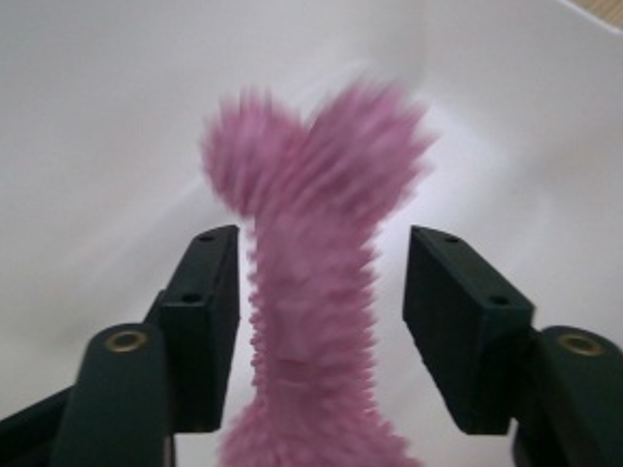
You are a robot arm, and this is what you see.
Operator: Distance of the white bin seen at (18, 142) from the lens?
Robot: approx. 157 mm
Operator: For the spot at (506, 196) and the spot at (125, 168), whose distance to the camera is larger?
Robot: the spot at (506, 196)
Operator: distance the spot at (491, 219) and the white bin seen at (18, 142)
Robot: approx. 218 mm
Operator: How do the spot at (99, 356) and the spot at (495, 166) compare, which is closer to the camera?
Robot: the spot at (99, 356)
Operator: Quick sanity check: the spot at (521, 73) more than 100 mm out from the camera?
Robot: yep
